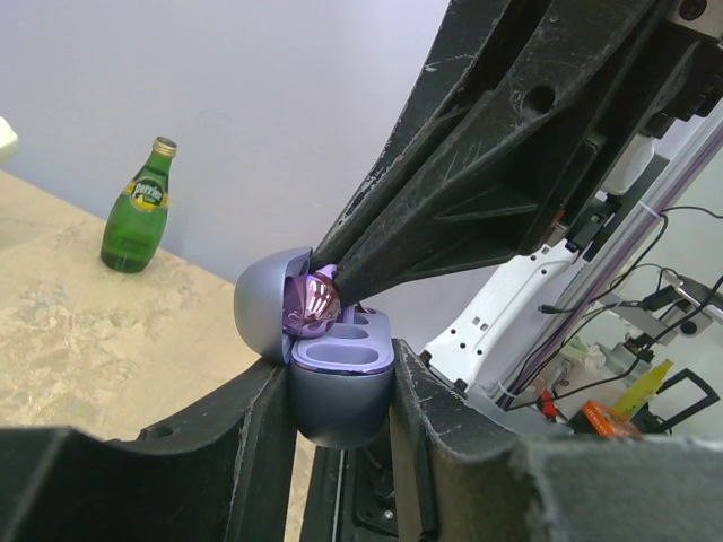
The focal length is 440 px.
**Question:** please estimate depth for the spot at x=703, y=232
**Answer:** around 74.7 centimetres

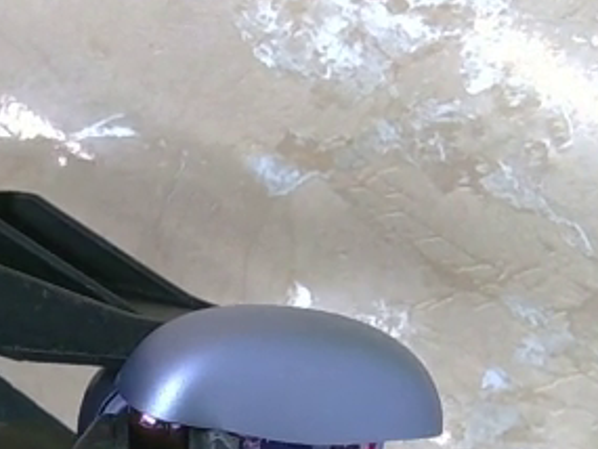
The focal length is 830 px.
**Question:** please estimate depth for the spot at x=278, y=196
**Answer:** around 32.1 centimetres

